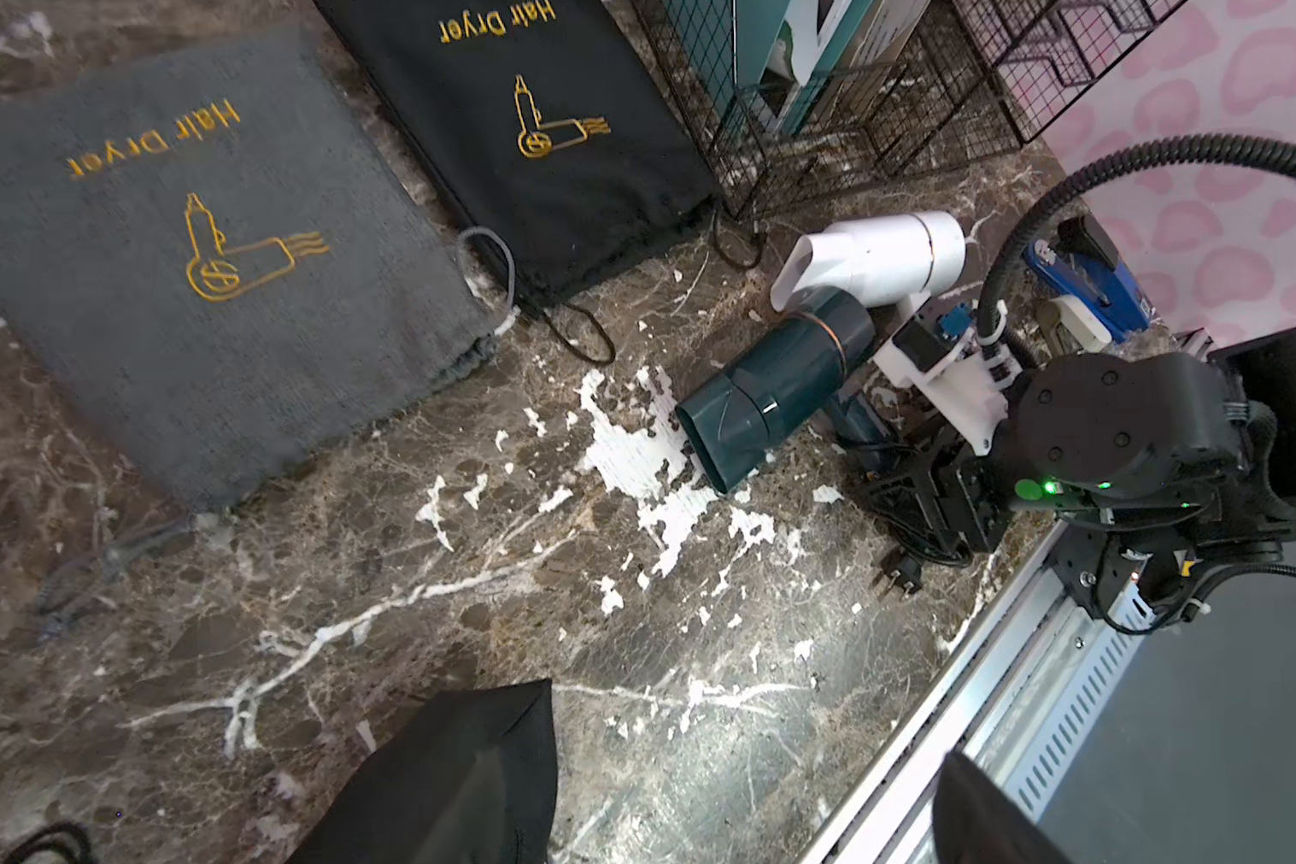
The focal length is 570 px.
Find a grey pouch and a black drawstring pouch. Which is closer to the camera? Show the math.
Grey pouch: at (182, 222), depth ~ 32.8 cm
Black drawstring pouch: at (507, 73), depth ~ 41.8 cm
Compare the depths: 32.8 < 41.8
Closer to the camera: grey pouch
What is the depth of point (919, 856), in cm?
40.4
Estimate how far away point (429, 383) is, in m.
0.35
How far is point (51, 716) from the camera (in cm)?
26.9
